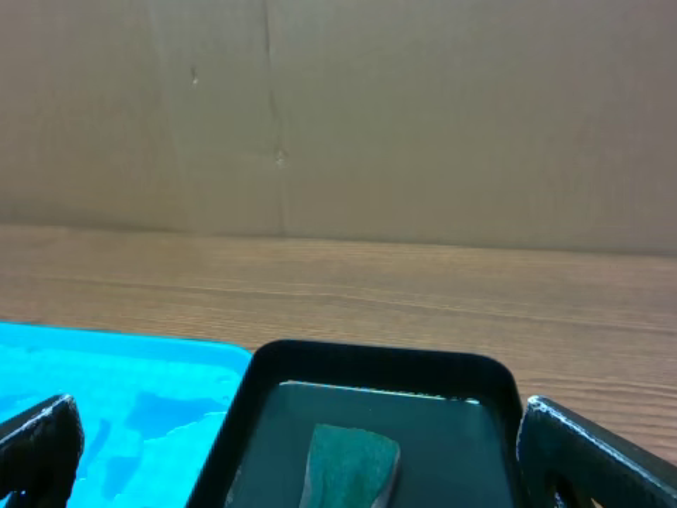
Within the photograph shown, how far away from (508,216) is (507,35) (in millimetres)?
213

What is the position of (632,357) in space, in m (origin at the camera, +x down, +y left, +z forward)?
(0.088, -0.248, 0.410)

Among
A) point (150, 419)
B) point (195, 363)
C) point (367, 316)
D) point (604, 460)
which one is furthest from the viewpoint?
point (367, 316)

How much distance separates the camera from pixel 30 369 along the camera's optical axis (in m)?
0.385

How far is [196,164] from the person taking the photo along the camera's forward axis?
0.620 m

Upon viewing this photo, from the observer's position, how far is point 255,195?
63.1 centimetres

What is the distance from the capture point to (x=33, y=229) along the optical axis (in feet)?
2.302

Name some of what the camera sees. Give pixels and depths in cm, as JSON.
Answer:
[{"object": "glossy black tray", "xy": [272, 381], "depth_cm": 36.3}, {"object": "sponge", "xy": [353, 459], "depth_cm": 27.4}]

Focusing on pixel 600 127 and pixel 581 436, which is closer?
pixel 581 436

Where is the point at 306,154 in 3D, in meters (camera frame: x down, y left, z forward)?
(-0.129, 0.042, 0.592)

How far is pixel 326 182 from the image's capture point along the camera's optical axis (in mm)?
608

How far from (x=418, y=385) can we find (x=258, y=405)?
12.3cm

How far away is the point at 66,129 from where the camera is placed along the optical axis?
2.060 ft

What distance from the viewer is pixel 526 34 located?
496mm

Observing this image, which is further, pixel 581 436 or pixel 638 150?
pixel 638 150

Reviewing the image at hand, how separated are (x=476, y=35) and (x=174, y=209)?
45.6 cm

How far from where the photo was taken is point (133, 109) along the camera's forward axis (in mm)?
595

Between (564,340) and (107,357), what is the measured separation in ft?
1.365
